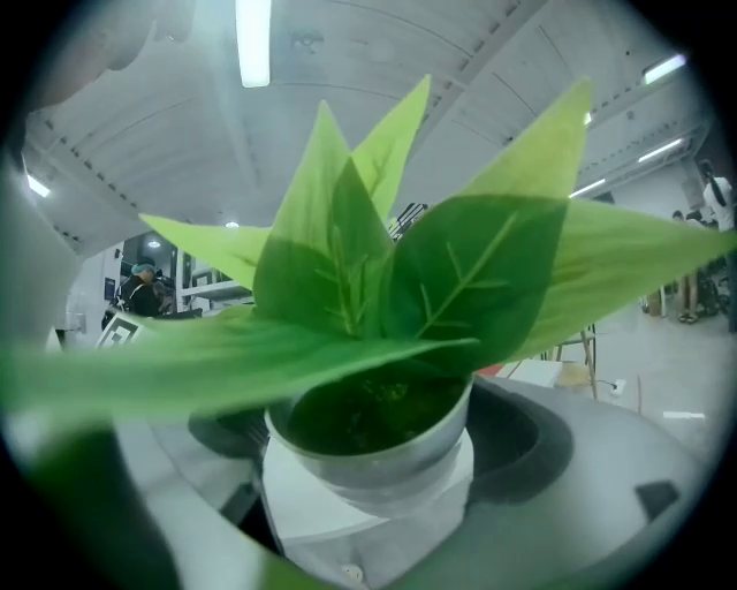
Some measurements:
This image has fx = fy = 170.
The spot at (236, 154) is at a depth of 115.9 centimeters.
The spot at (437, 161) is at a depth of 206.4 centimeters.
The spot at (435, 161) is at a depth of 206.0 centimeters.
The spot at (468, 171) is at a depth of 227.3 centimeters.
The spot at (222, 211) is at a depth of 188.0 centimeters.
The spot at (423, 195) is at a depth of 261.0 centimeters.
